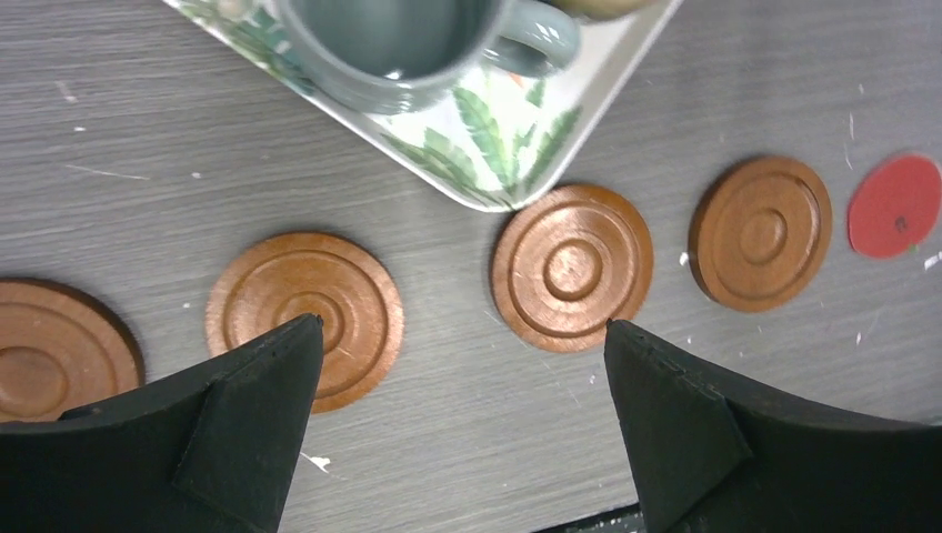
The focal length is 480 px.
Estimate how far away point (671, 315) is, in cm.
34.1
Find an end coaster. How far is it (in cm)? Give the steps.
Pixel: (760, 228)
Opposite edges: (725, 304), (797, 161)
Span in pixels = √((797 − 725)² + (304 − 161)²) = 160 px
Real span ≈ 10.7 cm
Depth = focal length × real span ÷ span in pixels = 480 × 10.7 ÷ 160 = 32.1 cm
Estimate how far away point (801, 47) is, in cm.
31.4
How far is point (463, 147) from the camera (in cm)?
27.7
